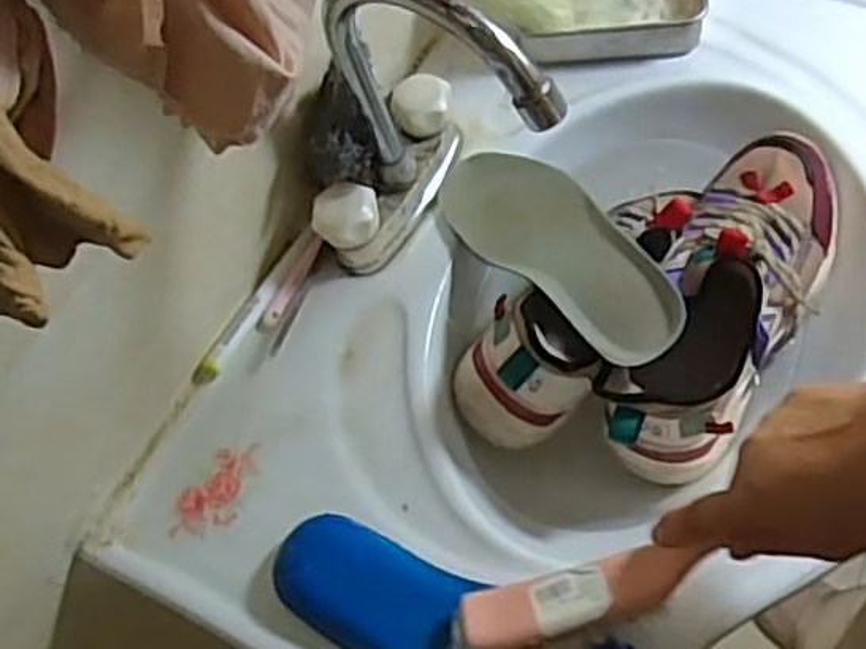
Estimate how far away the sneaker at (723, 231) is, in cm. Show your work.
Edge pixels: (742, 147), (711, 469)
Real size parallel to the image plane ≈ 20.4 cm
Apparent size = √((742 − 711)² + (469 − 147)²) = 323 px
Focal length ≈ 940 px
Distance = focal length × real size ÷ apparent size = 940 × 20.4 ÷ 323 = 59.4 cm
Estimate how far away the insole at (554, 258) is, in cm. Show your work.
Edge pixels: (456, 163), (676, 340)
Real size parallel to the image plane ≈ 18.2 cm
Apparent size = √((676 − 456)² + (340 − 163)²) = 282 px
Distance = focal length × real size ÷ apparent size = 940 × 18.2 ÷ 282 = 60.7 cm
